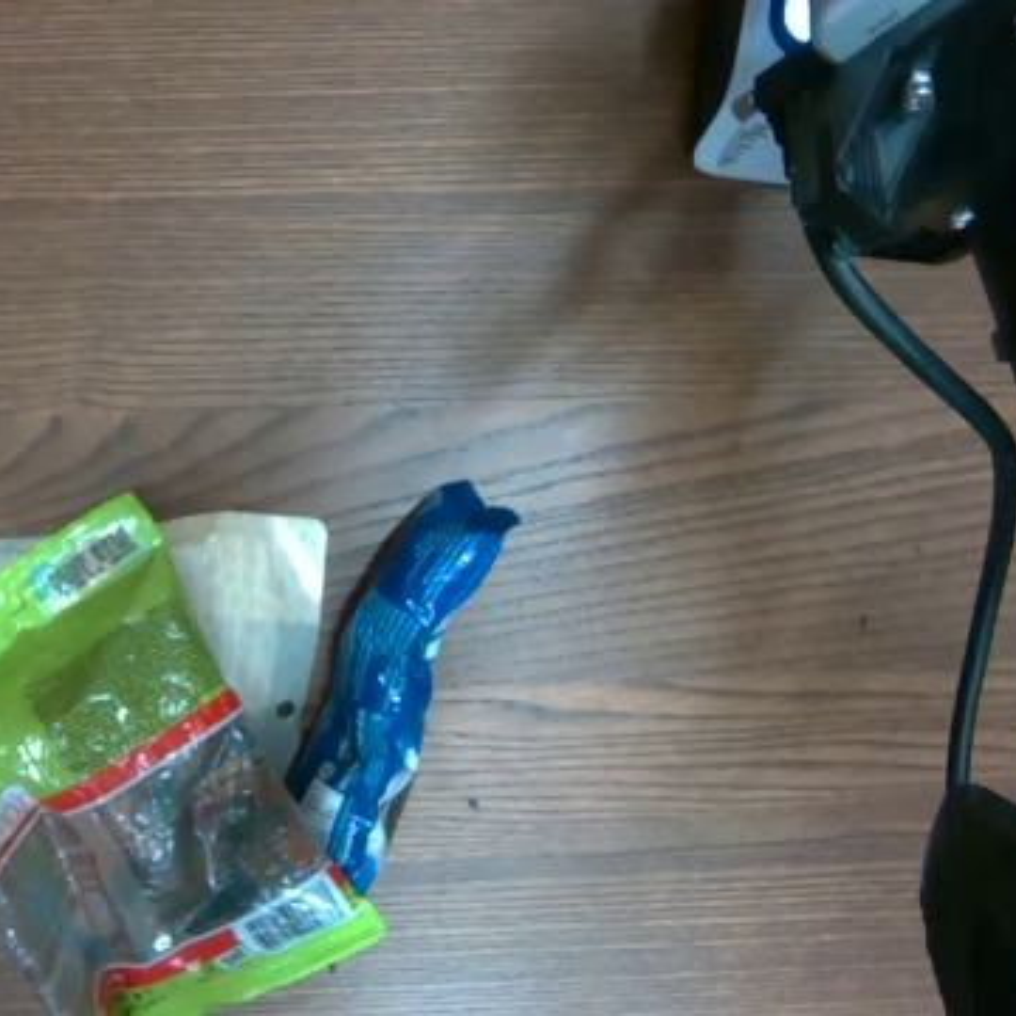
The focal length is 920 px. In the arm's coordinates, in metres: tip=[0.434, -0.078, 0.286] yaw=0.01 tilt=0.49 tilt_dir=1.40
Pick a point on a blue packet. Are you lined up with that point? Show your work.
Blue packet: pixel (357, 760)
Going straight down, the gripper lands at: (362, 619)
Gap right in the image ≈ -0.002 m
Gap up in the image ≈ -0.053 m
Image right, in the arm's axes = (cos(yaw), sin(yaw)) = (cos(0.01), sin(0.01)) = (1.000, 0.010)
Image up, in the arm's axes = (-sin(yaw), cos(yaw)) = (-0.010, 1.000)
Move = gap right × image right + gap up × image up = -0.002 × (1.000, 0.010) + (-0.053) × (-0.010, 1.000) = (-0.001, -0.053) m
Target = tip + move = (0.434, -0.078) + (-0.001, -0.053) = (0.433, -0.131) m
Distance to move = √((-0.001)² + (-0.053)²) = 0.053 m
Lined up (within 0.02 m)? 0.053 ≥ 0.02, so no
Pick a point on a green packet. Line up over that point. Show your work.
Green packet: pixel (156, 890)
Going straight down, the gripper lands at: (362, 619)
Gap right in the image ≈ -0.071 m
Gap up in the image ≈ -0.092 m
Image right, in the arm's axes = (cos(yaw), sin(yaw)) = (cos(0.01), sin(0.01)) = (1.000, 0.010)
Image up, in the arm's axes = (-sin(yaw), cos(yaw)) = (-0.010, 1.000)
Move = gap right × image right + gap up × image up = -0.071 × (1.000, 0.010) + (-0.092) × (-0.010, 1.000) = (-0.070, -0.093) m
Target = tip + move = (0.434, -0.078) + (-0.070, -0.093) = (0.364, -0.171) m
Distance to move = √((-0.070)² + (-0.093)²) = 0.116 m
Lined up before moving (within 0.02 m)? 0.116 ≥ 0.02, so no
